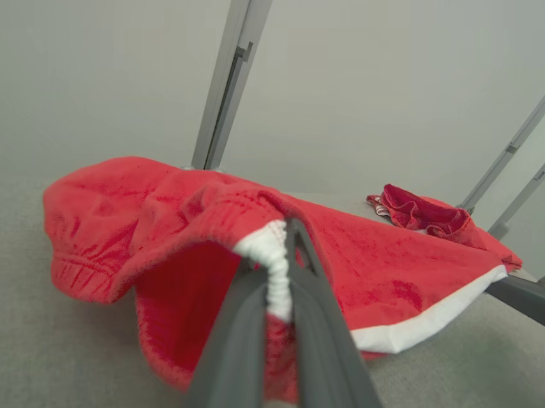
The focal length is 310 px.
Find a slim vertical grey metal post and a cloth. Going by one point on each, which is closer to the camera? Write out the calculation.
Slim vertical grey metal post: at (251, 21), depth ~ 54.8 cm
Cloth: at (416, 212), depth ~ 46.6 cm
Depths: 46.6 < 54.8
Answer: cloth
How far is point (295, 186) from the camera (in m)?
0.831
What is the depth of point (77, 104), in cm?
50.4
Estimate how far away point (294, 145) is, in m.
0.756
